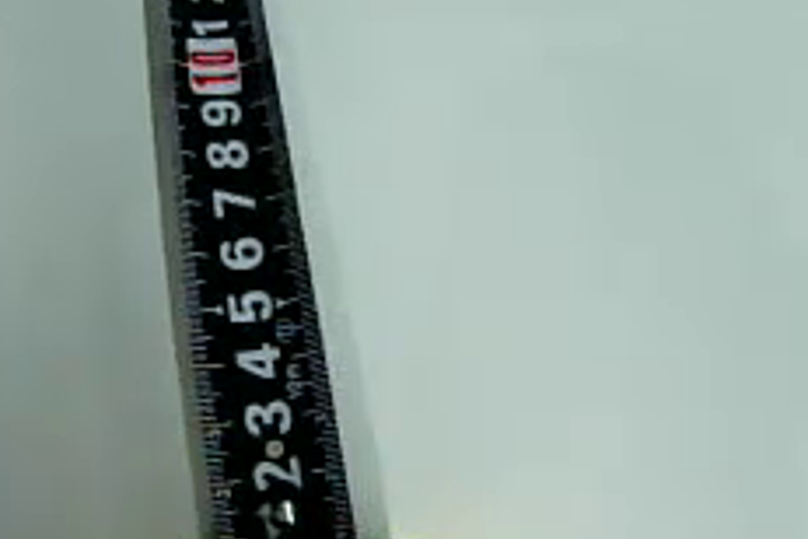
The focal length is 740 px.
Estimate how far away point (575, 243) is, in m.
0.142
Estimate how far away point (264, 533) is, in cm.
10.5
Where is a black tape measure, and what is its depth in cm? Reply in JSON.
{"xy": [257, 369], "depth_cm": 11.6}
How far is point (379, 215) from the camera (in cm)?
14.5
